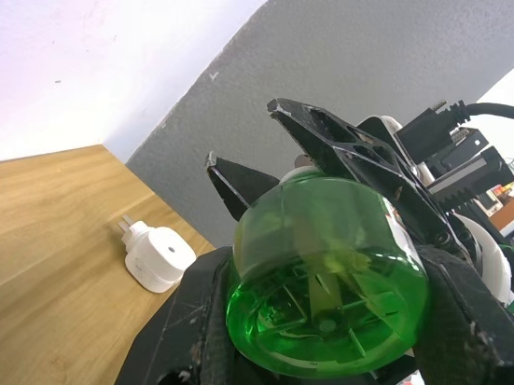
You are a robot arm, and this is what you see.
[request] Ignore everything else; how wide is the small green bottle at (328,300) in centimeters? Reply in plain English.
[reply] Around 3.9 cm, I'd say.
